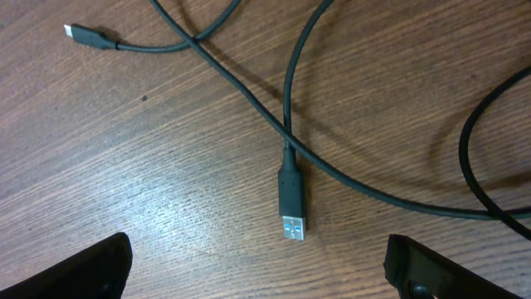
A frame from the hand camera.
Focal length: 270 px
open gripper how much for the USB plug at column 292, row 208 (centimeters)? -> 1.3 centimeters
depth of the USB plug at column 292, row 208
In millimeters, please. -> 143 millimeters
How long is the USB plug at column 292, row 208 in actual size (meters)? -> 0.049 meters
